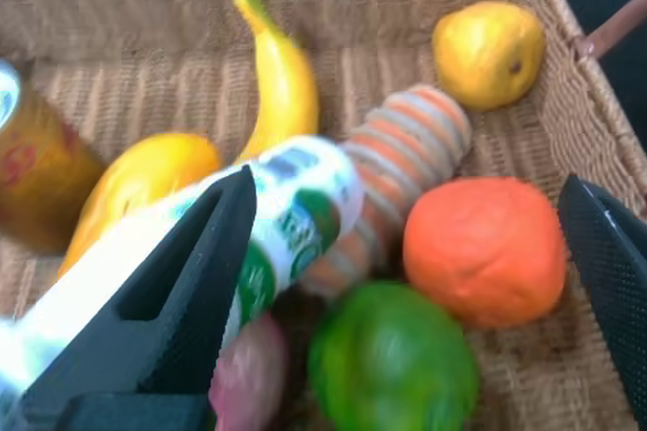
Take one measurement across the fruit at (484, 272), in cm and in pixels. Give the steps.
Real size ≈ 6.7 cm
Edges: (484, 178), (484, 326)
Size in pixels = 326 − 178 = 148 px
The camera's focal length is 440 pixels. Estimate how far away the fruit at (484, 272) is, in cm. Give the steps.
Distance from the camera = focal length × real size ÷ size in pixels = 440 × 6.7 ÷ 148 = 19.9 cm
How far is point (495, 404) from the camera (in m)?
0.220
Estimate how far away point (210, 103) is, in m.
0.309
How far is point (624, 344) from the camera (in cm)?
9.6
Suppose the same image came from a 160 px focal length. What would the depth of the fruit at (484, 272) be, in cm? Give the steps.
Distance from the camera = focal length × real size ÷ size in pixels = 160 × 6.7 ÷ 148 = 7.2 cm
